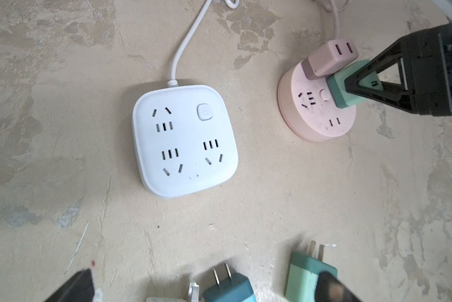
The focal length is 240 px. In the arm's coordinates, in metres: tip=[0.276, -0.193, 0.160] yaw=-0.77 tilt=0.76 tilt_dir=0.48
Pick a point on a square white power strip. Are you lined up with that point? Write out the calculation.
Square white power strip: pixel (185, 147)
Spot straight below the gripper: (155, 214)
Offset right in the picture: about 0.023 m
Offset up in the picture: about 0.058 m
Picture right, in the arm's axes = (cos(yaw), sin(yaw)) = (cos(-0.77), sin(-0.77)) = (0.718, -0.696)
Picture up, in the arm's axes = (-sin(yaw), cos(yaw)) = (0.696, 0.718)
Move = offset right * picture right + offset up * picture up = 0.023 * (0.718, -0.696) + 0.058 * (0.696, 0.718) = (0.057, 0.026) m
New position = tip + move = (0.276, -0.193) + (0.057, 0.026) = (0.333, -0.167) m
Length of the move = sqrt(0.057^2 + 0.026^2) = 0.063 m
Lined up (within 0.02 m)? 0.063 >= 0.02, so no
